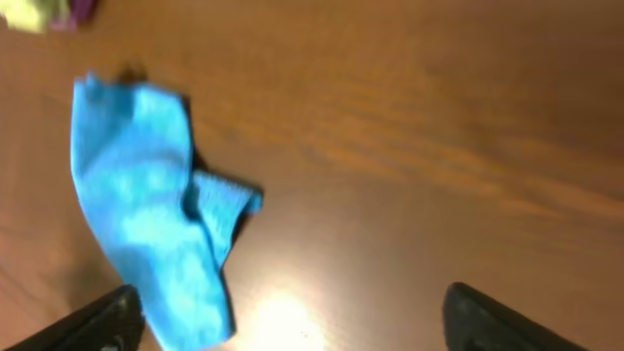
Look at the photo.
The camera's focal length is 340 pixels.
Input: How far ahead along the tool axis is the cloth at (161, 208) from the TCP?
Output: The cloth at (161, 208): 21.1 cm.
Input: how much left or right till im lined up with the cloth at (161, 208)
Output: It comes to 12.1 cm to the left.
